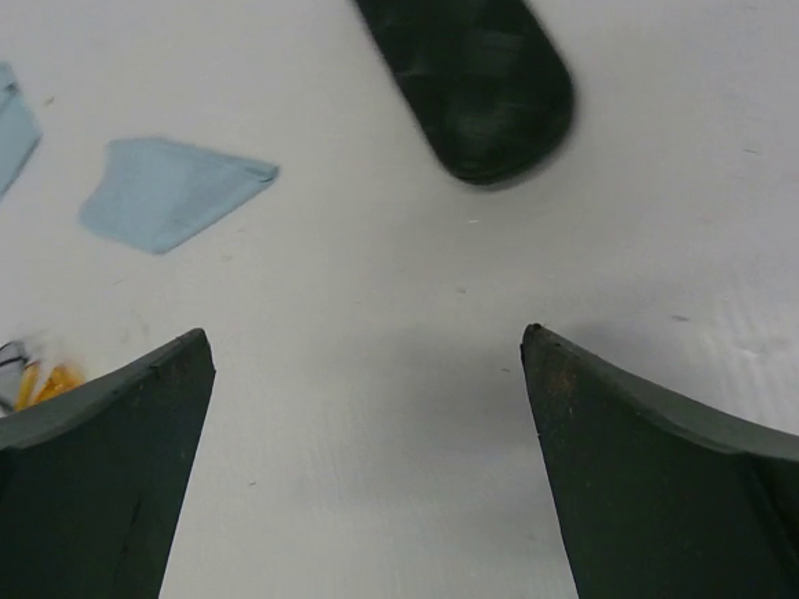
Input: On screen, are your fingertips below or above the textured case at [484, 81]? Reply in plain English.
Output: In the photo, the fingertips are below the textured case at [484, 81].
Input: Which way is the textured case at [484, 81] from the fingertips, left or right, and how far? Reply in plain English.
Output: The off-center distance of the textured case at [484, 81] from the gripper centerline is 4.2 cm to the right.
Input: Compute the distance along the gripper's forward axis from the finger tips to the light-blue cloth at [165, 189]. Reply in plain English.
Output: The forward distance from the fingertips along the gripper's axis to the light-blue cloth at [165, 189] is 15.3 cm.
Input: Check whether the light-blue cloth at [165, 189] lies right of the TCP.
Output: no
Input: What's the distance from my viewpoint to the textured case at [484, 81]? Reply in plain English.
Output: Measured from the camera, the textured case at [484, 81] is 19.9 cm away.
